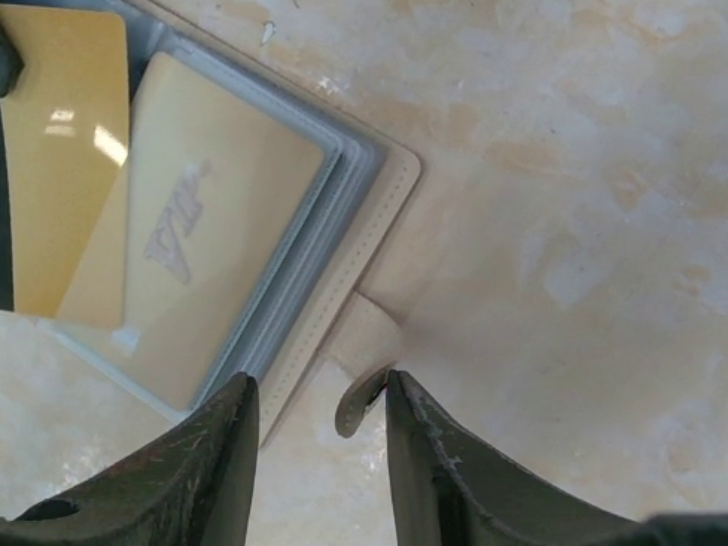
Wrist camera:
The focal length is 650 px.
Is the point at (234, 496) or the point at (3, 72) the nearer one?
the point at (234, 496)
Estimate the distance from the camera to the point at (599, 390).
179 millimeters
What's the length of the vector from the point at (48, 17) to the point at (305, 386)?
120 millimeters
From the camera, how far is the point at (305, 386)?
192 millimeters
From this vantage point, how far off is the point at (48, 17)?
159 millimeters
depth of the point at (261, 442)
195 millimeters
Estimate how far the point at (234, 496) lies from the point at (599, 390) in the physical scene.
114 millimeters
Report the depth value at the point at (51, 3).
172 millimeters
